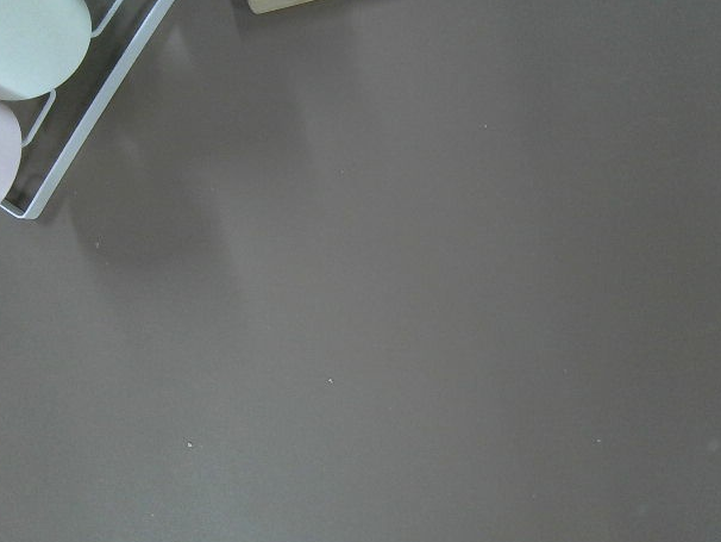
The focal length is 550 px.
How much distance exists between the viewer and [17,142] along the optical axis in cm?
28.0

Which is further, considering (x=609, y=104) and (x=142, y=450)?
(x=142, y=450)

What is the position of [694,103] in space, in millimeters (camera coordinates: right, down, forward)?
(217, -109, 359)

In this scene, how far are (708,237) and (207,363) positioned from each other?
0.346m

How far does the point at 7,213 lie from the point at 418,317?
29.0cm

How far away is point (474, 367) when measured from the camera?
0.374 m

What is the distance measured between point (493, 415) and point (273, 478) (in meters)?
0.158

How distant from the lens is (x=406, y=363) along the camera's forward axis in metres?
0.376

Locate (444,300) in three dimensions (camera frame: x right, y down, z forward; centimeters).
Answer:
(5.7, 2.0, 37.2)

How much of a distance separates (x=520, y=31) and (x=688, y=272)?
0.634 feet

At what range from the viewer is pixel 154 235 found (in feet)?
1.238

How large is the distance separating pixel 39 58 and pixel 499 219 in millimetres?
277

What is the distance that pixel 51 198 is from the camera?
0.379 m

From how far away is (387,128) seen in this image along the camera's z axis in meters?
0.368

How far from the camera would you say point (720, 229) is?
1.191ft

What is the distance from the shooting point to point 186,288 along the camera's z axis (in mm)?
378

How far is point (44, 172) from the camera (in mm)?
374

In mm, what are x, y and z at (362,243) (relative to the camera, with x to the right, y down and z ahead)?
(1, -18, 372)

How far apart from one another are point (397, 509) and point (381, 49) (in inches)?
12.24
